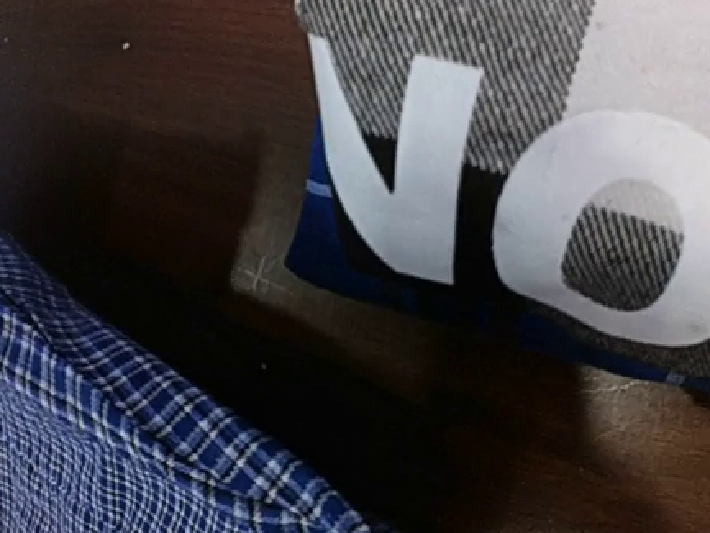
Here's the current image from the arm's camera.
Depth estimate for the spot at x=422, y=94, please. Measure in mm. Digits only.
Answer:
68
How far does the camera sit from the spot at x=540, y=187? Measure in mm. Digits only.
Answer:
64
camera to the spot at x=496, y=253 longer than camera to the spot at x=291, y=345?
Answer:
No.
